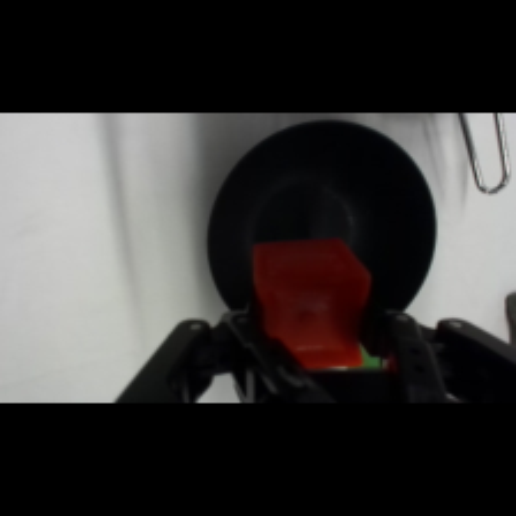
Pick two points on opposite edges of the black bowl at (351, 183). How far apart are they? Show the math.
Physical size ≈ 16.9 cm
Edge pixels: (213, 214), (434, 217)
Size in pixels = √((434 - 213)² + (217 - 214)²) = 221 px
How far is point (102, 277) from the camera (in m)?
0.266
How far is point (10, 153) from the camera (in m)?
0.240
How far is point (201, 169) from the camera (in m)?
0.252
